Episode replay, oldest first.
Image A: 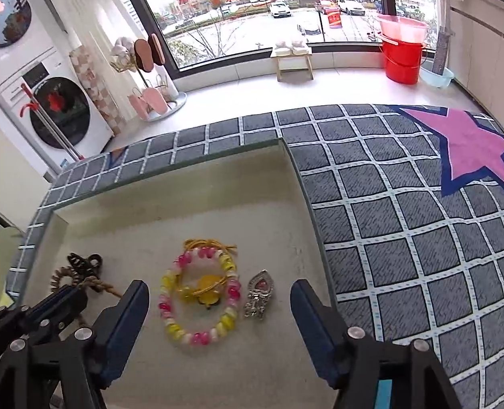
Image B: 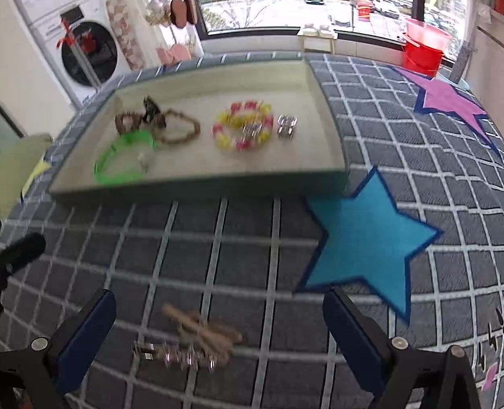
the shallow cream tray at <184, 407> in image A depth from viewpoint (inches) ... 4.5
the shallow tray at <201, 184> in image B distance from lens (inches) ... 7.2
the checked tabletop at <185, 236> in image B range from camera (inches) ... 7.3
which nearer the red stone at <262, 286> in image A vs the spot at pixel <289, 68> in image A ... red stone at <262, 286> in image A
